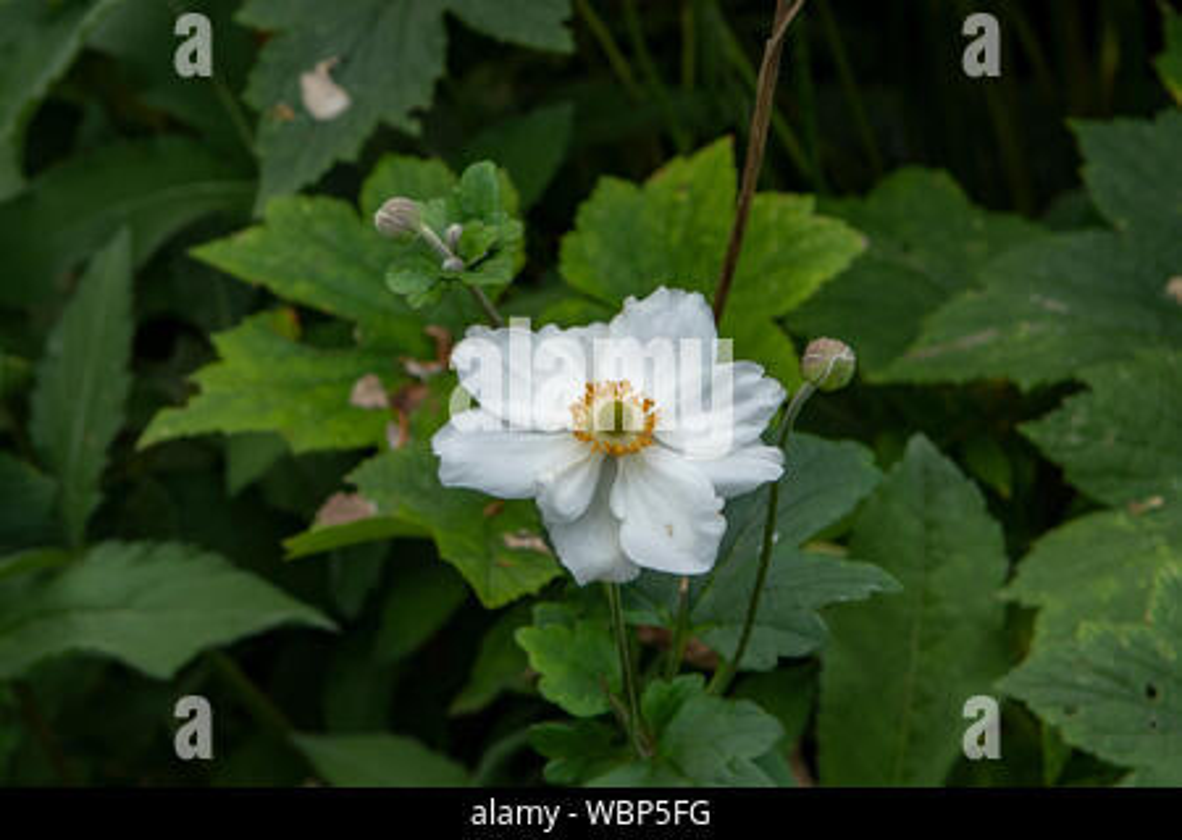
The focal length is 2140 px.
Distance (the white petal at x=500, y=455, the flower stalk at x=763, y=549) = 7 centimetres
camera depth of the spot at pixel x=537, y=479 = 42 centimetres
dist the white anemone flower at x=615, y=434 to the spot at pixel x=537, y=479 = 2 centimetres
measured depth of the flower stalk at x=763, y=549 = 46 centimetres
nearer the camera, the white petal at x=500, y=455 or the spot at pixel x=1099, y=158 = the white petal at x=500, y=455
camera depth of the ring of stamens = 43 centimetres
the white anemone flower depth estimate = 43 centimetres
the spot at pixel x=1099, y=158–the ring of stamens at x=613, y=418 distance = 29 centimetres
